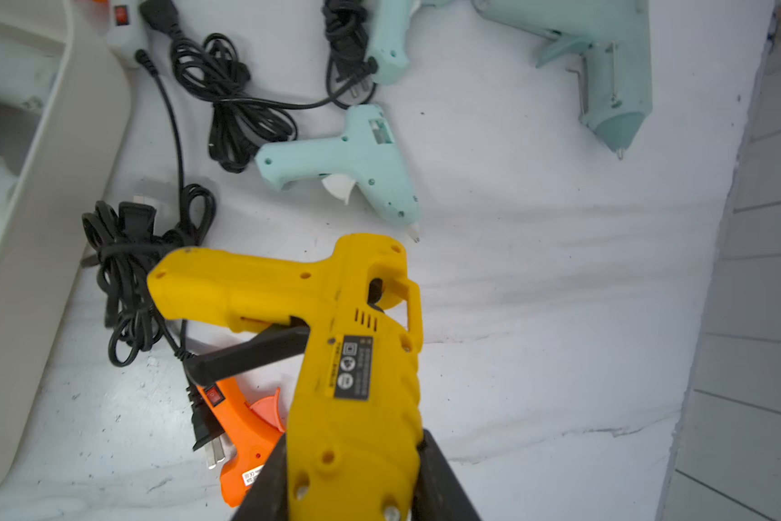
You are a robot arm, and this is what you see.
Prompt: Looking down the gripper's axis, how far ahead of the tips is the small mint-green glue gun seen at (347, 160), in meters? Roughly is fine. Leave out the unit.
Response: 0.18

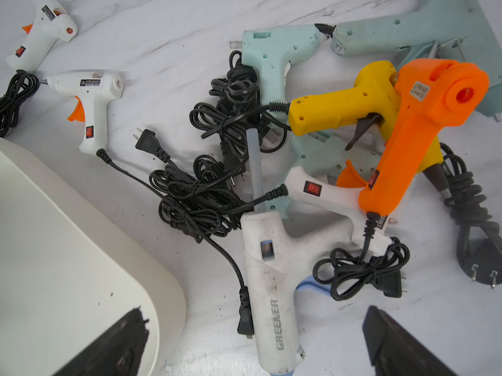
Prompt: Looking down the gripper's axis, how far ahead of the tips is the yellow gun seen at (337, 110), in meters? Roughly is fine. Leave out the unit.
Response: 0.16

